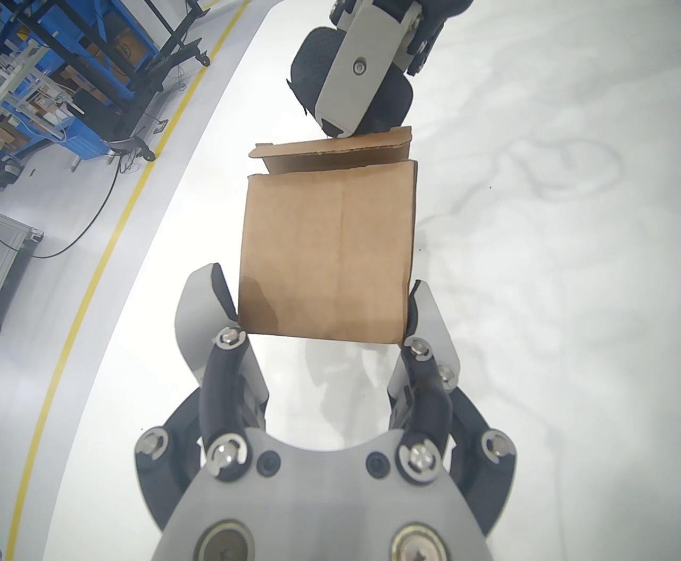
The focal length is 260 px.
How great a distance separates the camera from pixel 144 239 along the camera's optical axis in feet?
4.636

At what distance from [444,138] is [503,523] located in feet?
0.968

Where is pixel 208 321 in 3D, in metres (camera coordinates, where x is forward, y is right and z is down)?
(0.098, -0.045, 0.014)

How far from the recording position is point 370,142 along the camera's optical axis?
109 millimetres

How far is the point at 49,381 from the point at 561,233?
2.169 metres

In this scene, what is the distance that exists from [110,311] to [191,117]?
139.8cm

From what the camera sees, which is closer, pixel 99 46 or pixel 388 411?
pixel 388 411

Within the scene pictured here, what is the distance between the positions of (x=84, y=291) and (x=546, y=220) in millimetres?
2085

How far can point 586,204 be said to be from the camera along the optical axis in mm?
176

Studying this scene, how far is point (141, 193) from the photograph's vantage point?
1.604 metres

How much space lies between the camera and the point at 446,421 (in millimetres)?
71

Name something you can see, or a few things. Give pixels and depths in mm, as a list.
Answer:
- carton (327,249): 117 mm

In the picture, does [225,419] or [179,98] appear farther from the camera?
[179,98]

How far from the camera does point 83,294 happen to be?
4.832 ft

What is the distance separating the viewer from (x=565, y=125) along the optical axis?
0.200 m

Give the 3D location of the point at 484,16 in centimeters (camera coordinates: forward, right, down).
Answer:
(27.4, 19.2, -32.5)

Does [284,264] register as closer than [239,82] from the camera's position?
Yes

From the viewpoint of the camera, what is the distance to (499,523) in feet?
0.440
